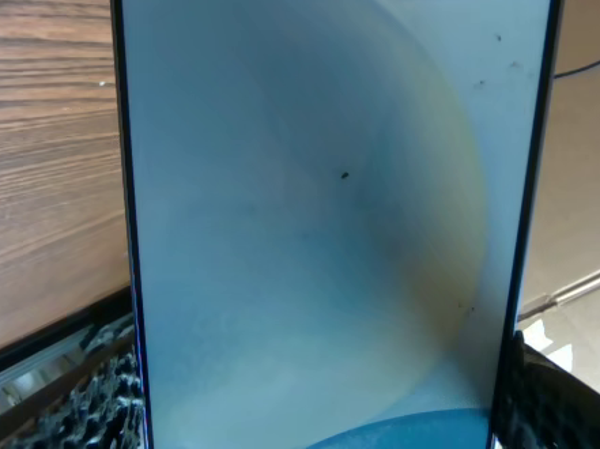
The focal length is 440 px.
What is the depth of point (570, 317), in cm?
84.4
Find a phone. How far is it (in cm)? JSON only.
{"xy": [332, 82], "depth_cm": 7.3}
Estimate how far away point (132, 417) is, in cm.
8.5
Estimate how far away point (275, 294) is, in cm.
8.4
